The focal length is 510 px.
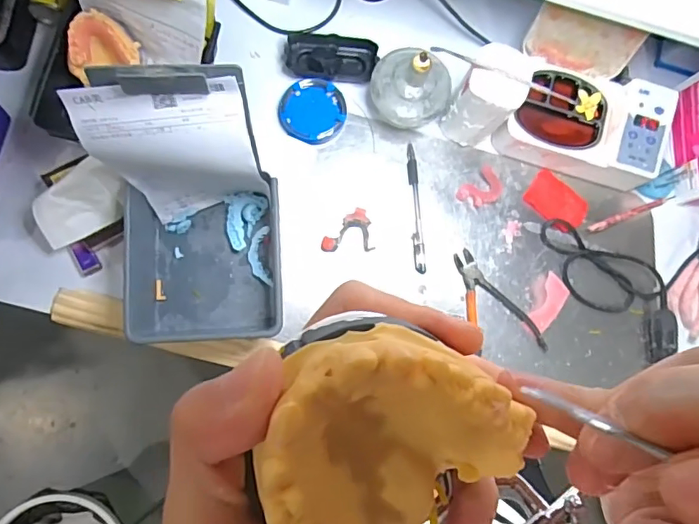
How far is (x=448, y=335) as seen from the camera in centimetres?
14.8

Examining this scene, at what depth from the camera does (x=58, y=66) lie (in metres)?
0.543

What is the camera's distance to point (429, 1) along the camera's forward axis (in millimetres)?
654

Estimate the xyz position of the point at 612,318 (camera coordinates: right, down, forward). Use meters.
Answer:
(0.322, 0.069, 0.628)

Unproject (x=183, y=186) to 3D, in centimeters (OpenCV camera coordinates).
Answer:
(-18.6, -8.4, 57.2)

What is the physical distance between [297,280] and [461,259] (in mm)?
200

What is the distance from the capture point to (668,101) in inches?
23.57

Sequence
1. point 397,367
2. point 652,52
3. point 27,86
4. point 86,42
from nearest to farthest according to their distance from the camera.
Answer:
point 397,367 → point 86,42 → point 27,86 → point 652,52

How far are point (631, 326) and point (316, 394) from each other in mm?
623

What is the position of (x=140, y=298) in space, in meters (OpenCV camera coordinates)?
(-0.222, 0.039, 0.543)

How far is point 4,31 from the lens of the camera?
0.542m

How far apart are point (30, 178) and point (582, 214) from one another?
2.172 feet

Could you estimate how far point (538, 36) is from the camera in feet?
1.993

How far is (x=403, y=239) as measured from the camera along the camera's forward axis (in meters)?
0.614

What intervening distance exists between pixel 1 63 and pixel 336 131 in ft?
1.284

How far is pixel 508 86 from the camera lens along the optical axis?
20.72 inches

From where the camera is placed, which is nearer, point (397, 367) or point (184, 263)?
point (397, 367)

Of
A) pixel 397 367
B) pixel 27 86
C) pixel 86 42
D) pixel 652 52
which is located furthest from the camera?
pixel 652 52

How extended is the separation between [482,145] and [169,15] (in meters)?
0.387

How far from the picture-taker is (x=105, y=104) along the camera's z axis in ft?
1.402

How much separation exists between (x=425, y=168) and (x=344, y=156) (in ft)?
0.326

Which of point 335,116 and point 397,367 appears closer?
point 397,367

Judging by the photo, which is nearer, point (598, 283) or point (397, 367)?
point (397, 367)
